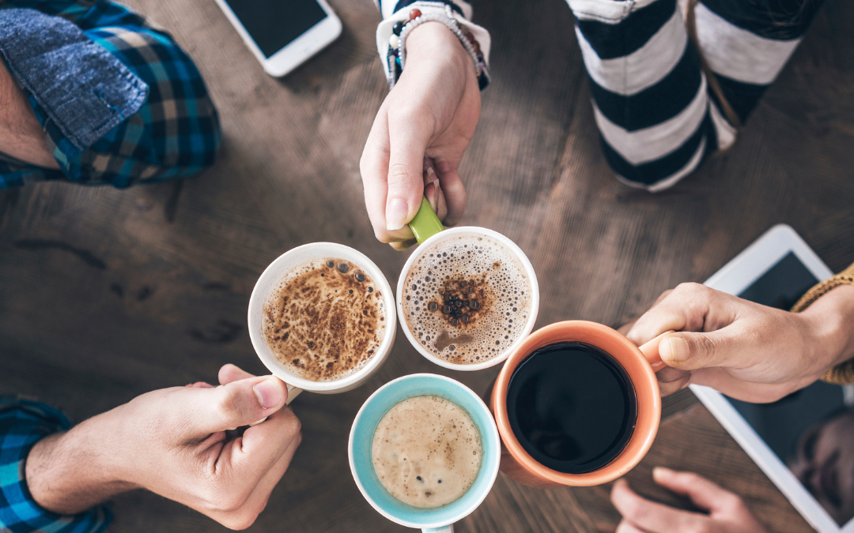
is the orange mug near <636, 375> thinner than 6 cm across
no
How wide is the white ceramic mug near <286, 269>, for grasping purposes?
8.7 cm
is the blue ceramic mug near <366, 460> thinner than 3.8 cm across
no
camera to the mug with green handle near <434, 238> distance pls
30.8 cm
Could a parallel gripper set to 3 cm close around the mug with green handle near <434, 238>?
no
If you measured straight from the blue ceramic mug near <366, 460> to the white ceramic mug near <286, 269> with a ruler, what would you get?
12.7 cm
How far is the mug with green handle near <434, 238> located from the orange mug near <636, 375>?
13.7 cm
